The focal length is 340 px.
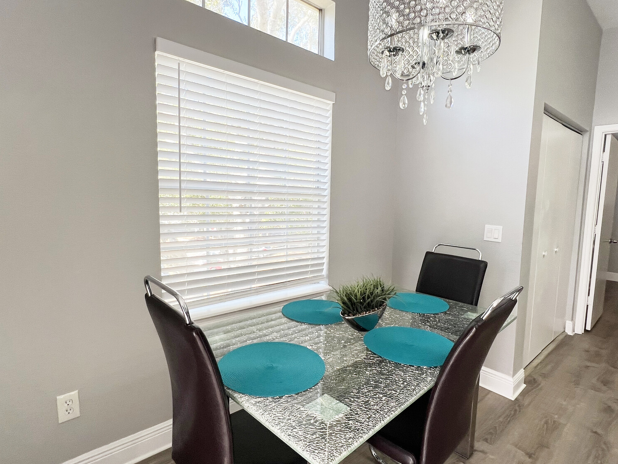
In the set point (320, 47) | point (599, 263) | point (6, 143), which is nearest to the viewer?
point (6, 143)

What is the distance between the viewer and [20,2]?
1.22 m

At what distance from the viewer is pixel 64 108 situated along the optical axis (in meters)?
1.33

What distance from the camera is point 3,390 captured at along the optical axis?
4.22 feet

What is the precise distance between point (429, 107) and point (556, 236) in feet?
4.91

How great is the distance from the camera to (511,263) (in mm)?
2244

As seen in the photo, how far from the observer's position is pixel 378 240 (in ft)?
9.18

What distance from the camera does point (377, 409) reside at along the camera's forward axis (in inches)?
37.7

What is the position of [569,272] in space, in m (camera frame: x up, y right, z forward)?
(-0.38, 2.43, 3.21)

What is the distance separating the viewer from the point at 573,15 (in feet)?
8.13

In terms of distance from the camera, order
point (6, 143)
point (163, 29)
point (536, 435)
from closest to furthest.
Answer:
point (6, 143) → point (163, 29) → point (536, 435)

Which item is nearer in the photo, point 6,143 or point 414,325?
point 6,143

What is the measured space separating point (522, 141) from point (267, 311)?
188cm

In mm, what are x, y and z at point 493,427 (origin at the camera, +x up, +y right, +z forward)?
(-1137, 1070, 1998)

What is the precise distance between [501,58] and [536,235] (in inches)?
48.6

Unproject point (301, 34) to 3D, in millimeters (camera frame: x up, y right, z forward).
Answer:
(1294, -50, 2233)

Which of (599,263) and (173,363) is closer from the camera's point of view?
(173,363)

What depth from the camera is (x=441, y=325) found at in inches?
61.3

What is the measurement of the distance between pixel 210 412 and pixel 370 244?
6.63 feet

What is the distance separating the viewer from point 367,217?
2.67 m

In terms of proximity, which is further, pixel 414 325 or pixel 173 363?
pixel 414 325

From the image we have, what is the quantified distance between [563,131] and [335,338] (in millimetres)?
2594

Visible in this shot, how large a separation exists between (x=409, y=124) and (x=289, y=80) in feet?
3.95
